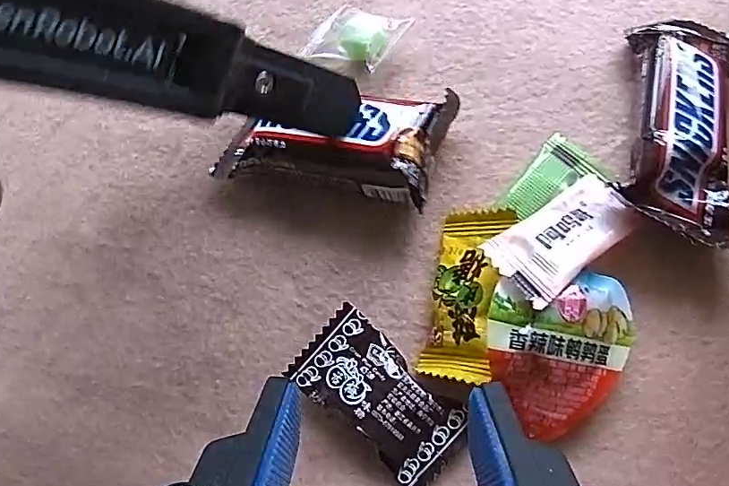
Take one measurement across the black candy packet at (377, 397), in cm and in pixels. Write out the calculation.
True size: about 5.1 cm
Opposite edges: (314, 339), (446, 461)
Apparent size = sqrt((446 - 314)^2 + (461 - 339)^2) = 180 px
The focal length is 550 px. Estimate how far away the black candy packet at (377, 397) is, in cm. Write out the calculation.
Depth = focal length * true size / apparent size = 550 * 5.1 / 180 = 15.6 cm
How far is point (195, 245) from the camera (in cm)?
18.1
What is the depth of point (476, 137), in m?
0.17
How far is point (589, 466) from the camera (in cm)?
13.5
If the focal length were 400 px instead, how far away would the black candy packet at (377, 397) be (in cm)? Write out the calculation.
Depth = focal length * true size / apparent size = 400 * 5.1 / 180 = 11.3 cm
